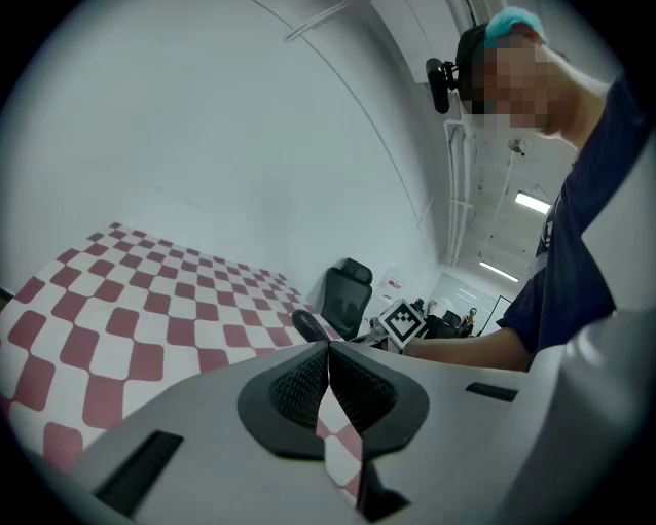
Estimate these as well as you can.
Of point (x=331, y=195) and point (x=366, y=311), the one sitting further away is point (x=366, y=311).
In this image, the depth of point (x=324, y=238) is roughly 46.3 in.
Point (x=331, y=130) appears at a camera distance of 32.7 in.
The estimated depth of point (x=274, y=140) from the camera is 26.4 in.
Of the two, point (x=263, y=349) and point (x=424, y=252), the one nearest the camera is point (x=263, y=349).
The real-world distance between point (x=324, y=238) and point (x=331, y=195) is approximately 12.8 in.
